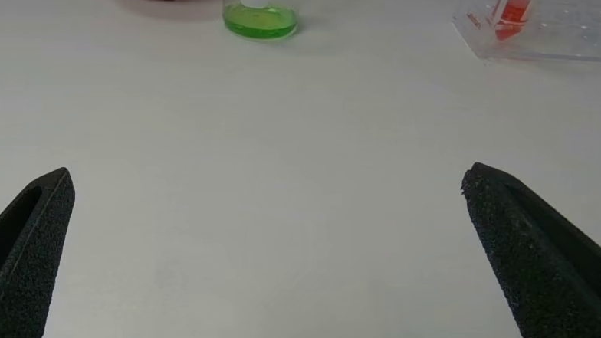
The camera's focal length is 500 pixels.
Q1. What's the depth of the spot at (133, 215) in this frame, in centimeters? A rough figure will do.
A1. 28 centimeters, roughly.

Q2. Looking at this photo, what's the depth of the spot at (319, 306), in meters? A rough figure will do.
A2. It's roughly 0.25 meters from the lens.

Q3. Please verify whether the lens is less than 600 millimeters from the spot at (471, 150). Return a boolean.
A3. true

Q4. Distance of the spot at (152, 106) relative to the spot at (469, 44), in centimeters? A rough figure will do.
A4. Best guess: 31 centimeters.

